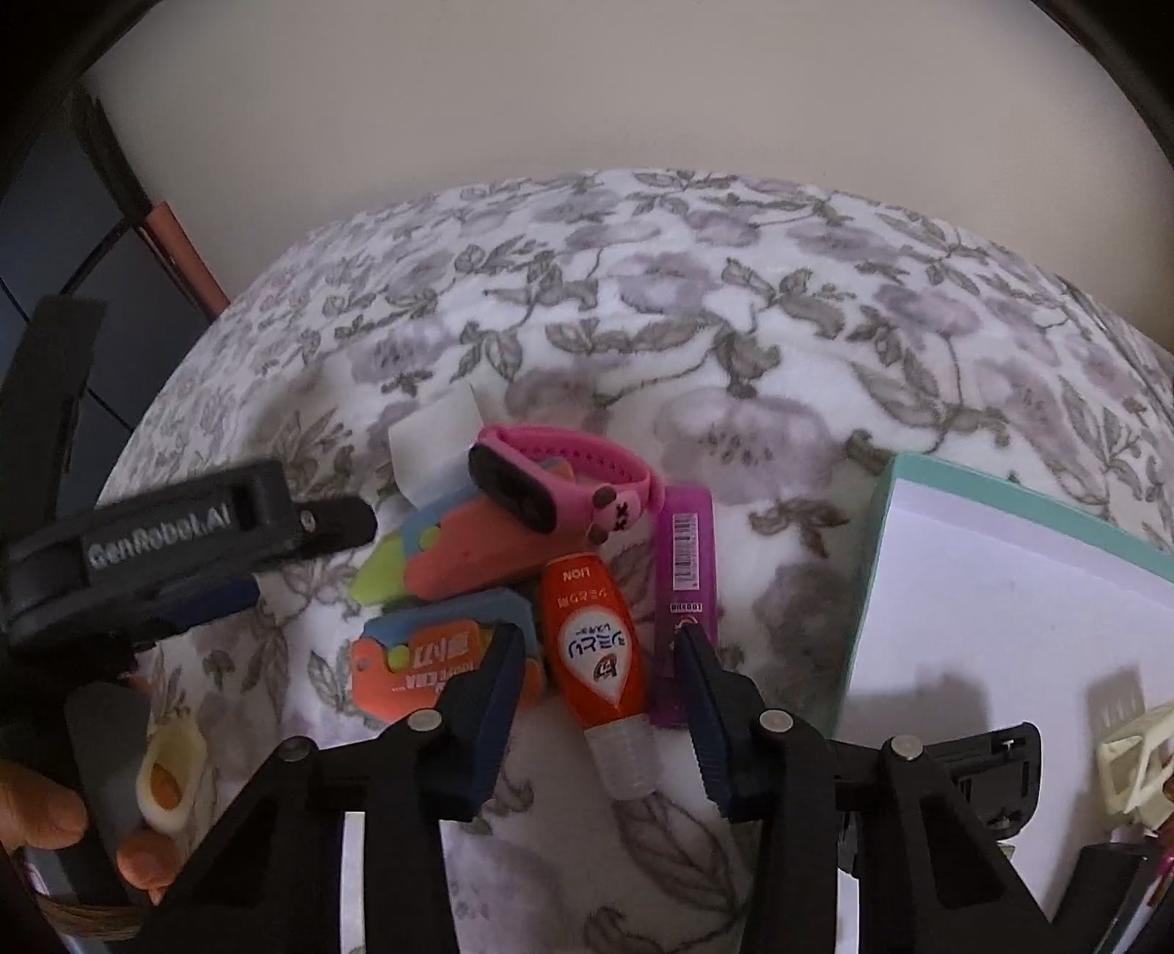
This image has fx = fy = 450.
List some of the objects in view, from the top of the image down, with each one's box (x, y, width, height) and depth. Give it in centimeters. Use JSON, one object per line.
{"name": "pink smart band", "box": [469, 425, 194, 118], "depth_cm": 14.1}
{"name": "purple box", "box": [649, 485, 69, 242], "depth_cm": 14.3}
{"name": "red glue bottle", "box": [542, 553, 118, 248], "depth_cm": 12.6}

